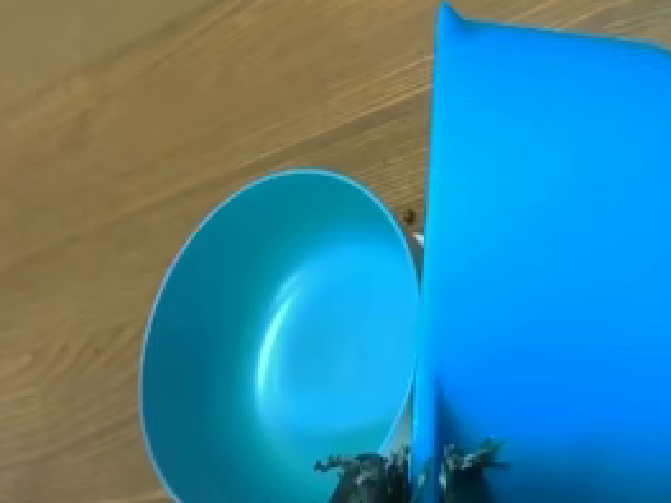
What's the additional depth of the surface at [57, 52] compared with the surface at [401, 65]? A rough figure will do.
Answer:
0.21m
